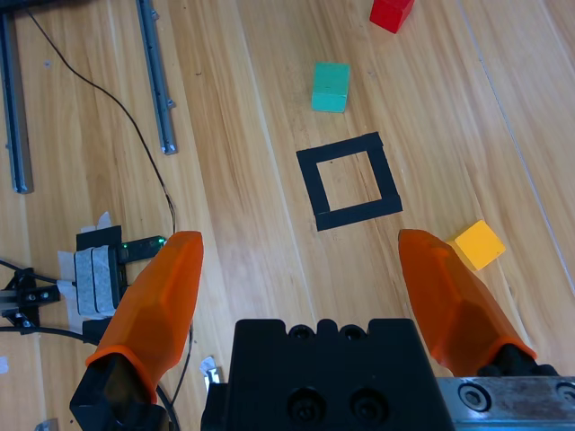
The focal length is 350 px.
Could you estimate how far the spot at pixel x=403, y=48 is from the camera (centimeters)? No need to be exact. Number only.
45
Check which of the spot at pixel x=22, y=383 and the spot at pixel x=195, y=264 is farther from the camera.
spot at pixel x=22, y=383
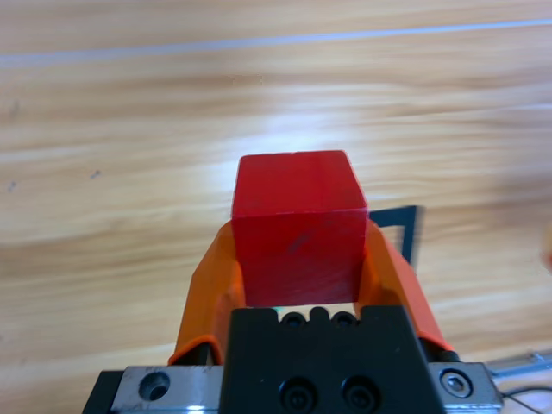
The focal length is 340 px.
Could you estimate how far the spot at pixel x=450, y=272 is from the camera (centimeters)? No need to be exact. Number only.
38
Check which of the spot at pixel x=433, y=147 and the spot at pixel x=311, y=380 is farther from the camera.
spot at pixel x=433, y=147
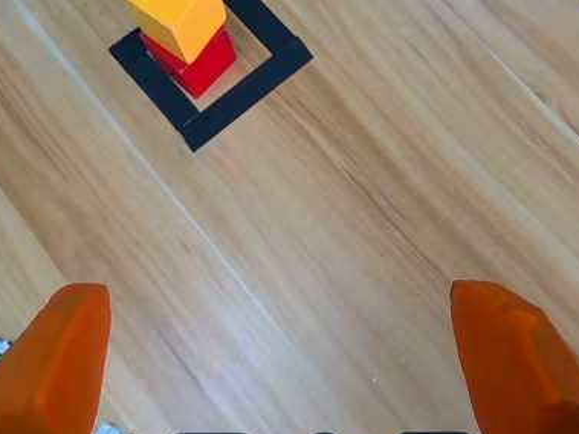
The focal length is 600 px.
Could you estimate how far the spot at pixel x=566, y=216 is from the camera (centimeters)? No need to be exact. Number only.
37
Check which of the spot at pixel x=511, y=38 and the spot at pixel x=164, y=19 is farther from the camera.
spot at pixel x=511, y=38
